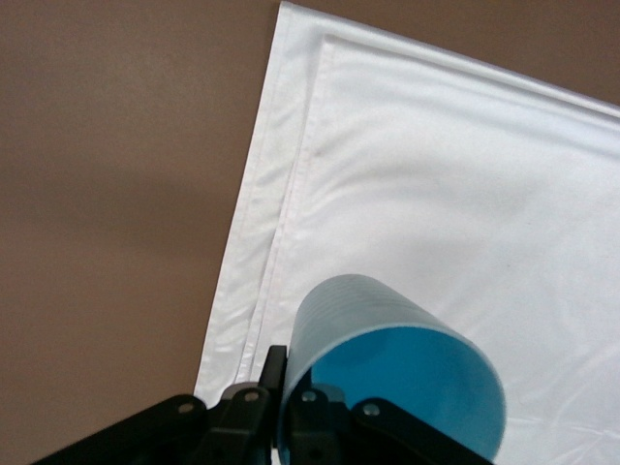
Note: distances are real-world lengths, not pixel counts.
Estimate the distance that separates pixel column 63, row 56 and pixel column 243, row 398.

Estimated: 333 mm.

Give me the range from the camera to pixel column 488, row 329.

Roughly 410 mm.

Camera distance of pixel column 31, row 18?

The camera is 299 mm from pixel column 31, row 18.

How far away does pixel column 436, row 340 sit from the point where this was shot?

Around 187 mm.

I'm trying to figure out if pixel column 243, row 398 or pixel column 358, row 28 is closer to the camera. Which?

That's pixel column 243, row 398.

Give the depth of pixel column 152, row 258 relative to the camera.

About 361 mm from the camera.

